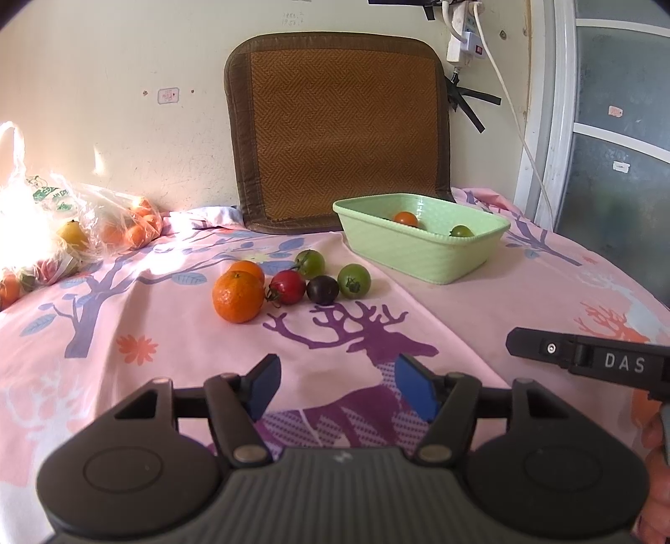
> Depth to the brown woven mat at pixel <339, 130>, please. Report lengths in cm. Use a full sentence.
Relative to the camera, the brown woven mat at pixel <339, 130> sits at a depth of 44.9 centimeters.
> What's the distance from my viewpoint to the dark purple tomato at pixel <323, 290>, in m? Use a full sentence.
The dark purple tomato at pixel <323, 290> has a depth from the camera of 0.239 meters.
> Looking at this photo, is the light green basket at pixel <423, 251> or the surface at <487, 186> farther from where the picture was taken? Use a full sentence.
Depth comparison of the light green basket at pixel <423, 251> and the surface at <487, 186>: the farther is the surface at <487, 186>.
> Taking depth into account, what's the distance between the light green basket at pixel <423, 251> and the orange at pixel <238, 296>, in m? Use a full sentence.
distance from the light green basket at pixel <423, 251> to the orange at pixel <238, 296> is roughly 0.161 meters
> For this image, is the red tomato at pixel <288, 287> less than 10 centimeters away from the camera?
no
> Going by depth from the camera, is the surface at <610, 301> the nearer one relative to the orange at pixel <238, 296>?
no
